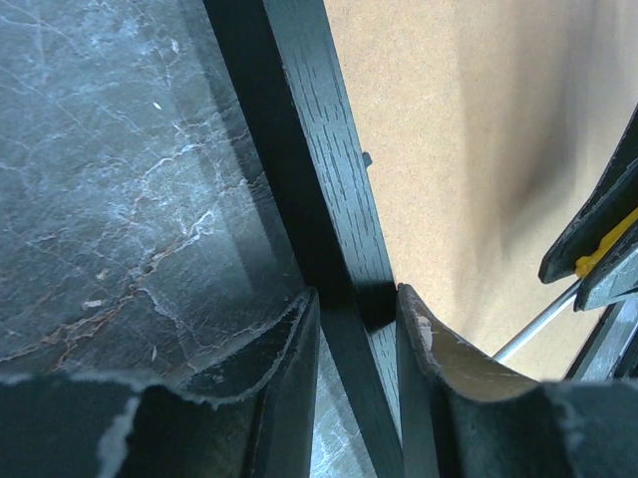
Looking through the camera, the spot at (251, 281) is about 5 in away.
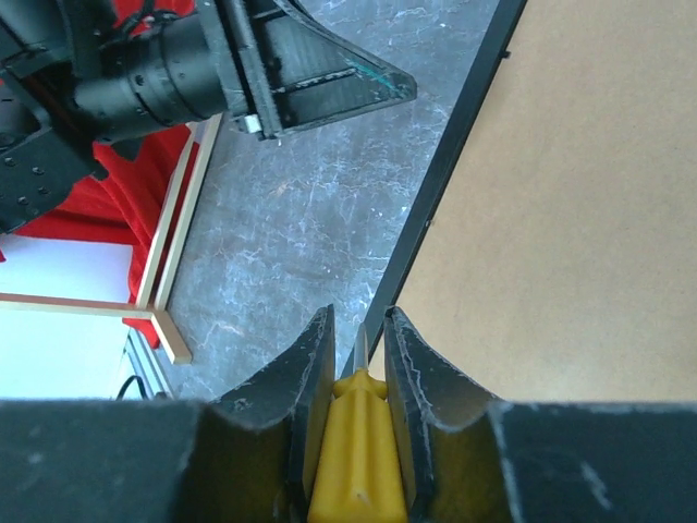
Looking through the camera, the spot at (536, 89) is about 11 in away.
